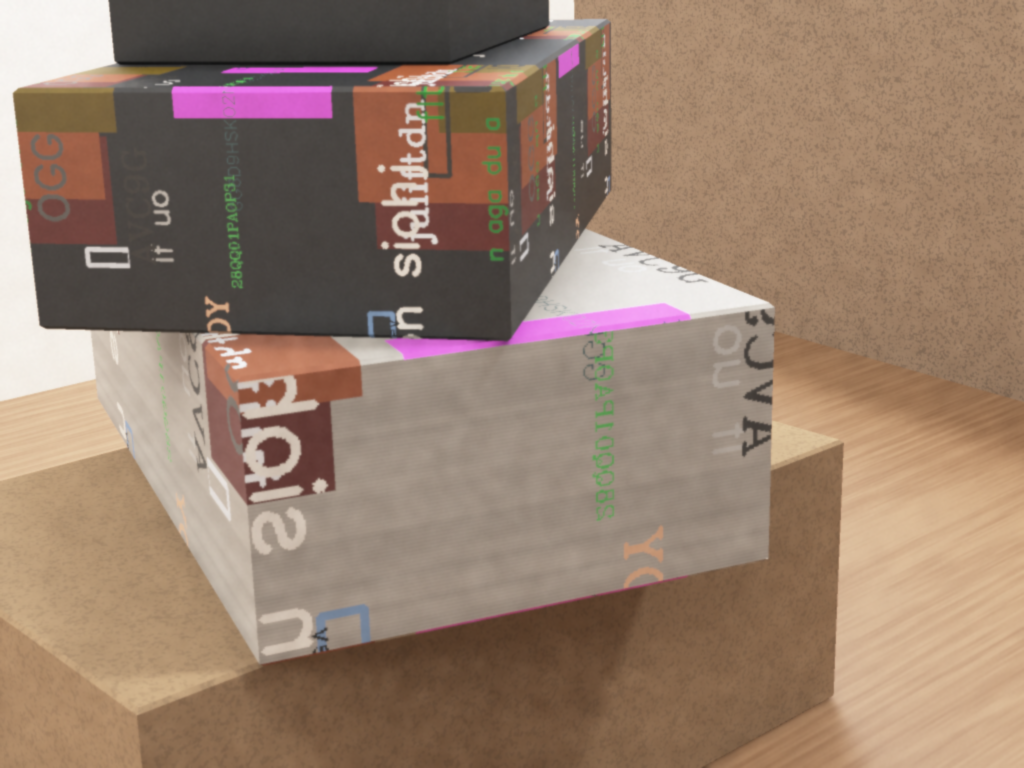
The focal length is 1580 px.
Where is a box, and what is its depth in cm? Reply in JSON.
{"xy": [460, 455], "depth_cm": 27.4}
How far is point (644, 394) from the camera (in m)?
0.29
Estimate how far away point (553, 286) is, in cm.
30.8
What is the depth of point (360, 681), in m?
0.29
